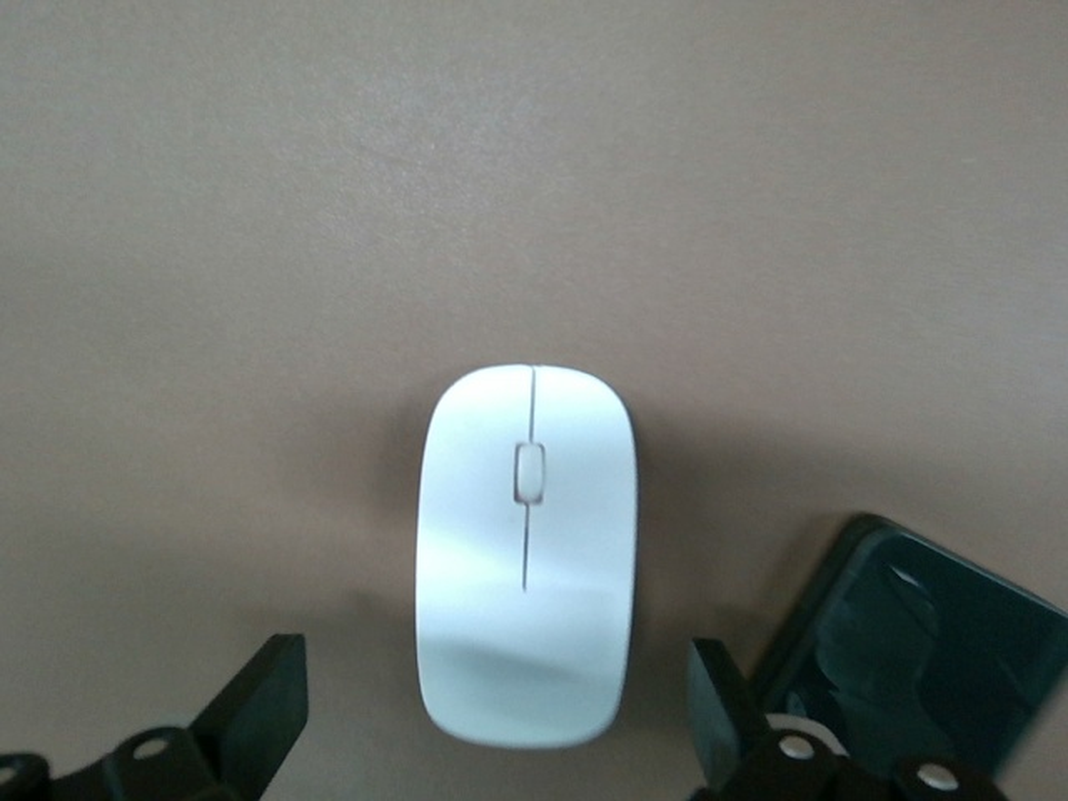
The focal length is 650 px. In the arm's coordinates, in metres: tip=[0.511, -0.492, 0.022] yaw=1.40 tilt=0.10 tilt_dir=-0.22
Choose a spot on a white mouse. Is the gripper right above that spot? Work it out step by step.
White mouse: pixel (529, 553)
Spot straight below the gripper: (501, 624)
Offset right in the image ≈ 0.009 m
Offset up in the image ≈ 0.021 m
Image right, in the arm's axes = (cos(yaw), sin(yaw)) = (cos(1.40), sin(1.40)) = (0.170, 0.985)
Image up, in the arm's axes = (-sin(yaw), cos(yaw)) = (-0.985, 0.170)
Move = offset right × image right + offset up × image up = 0.009 × (0.170, 0.985) + 0.021 × (-0.985, 0.170) = (-0.019, 0.012) m
Target = tip + move = (0.511, -0.492) + (-0.019, 0.012) = (0.492, -0.480) m
Length of the move = √((-0.019)² + 0.012²) = 0.022 m
Lined up (within 0.02 m)? 0.022 ≥ 0.02, so no
